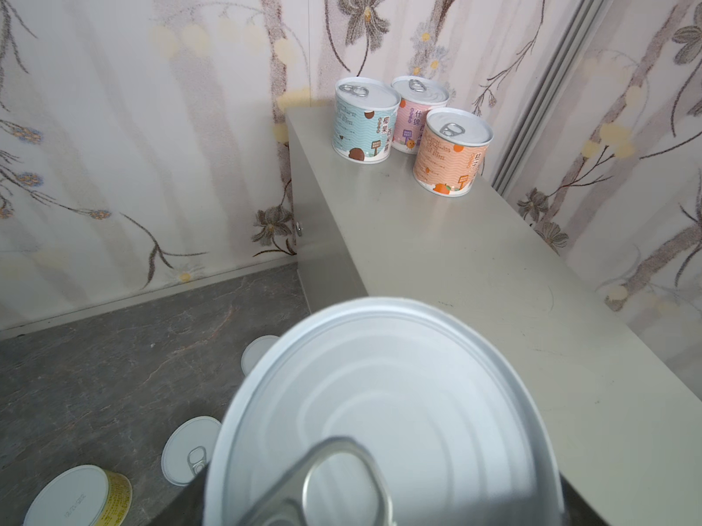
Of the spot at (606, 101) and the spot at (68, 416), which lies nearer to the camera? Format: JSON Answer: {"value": "spot at (68, 416)"}
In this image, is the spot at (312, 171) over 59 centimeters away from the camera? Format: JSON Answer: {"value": false}
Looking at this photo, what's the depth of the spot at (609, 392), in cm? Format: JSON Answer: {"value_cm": 19.8}
